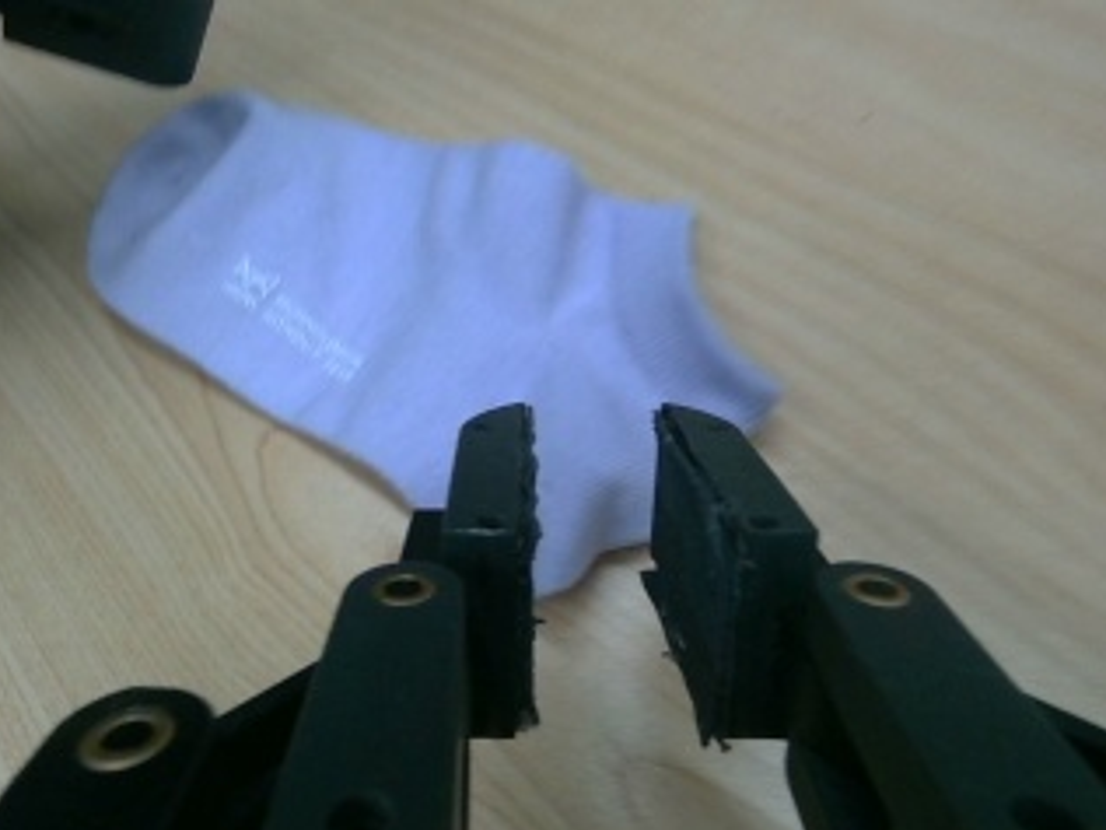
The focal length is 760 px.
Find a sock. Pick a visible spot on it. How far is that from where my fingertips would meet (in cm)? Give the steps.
Where the fingertips would meet: pixel (587, 464), depth ≈ 11.2 cm
Sock: pixel (400, 281), depth ≈ 17.6 cm
Ahead = object depth - fingertip depth = 17.6 - 11.2 = 6.4 cm
Right of the fingertips ≈ -3.8 cm
Down from the fingertips ≈ -3.8 cm
Total distance = √(ahead² + right² + down²) = √(6.4² + (-3.8)² + (-3.8)²) = 8.4 cm
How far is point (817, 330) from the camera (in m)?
0.157
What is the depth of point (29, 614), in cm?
15.2
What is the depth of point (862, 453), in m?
0.142
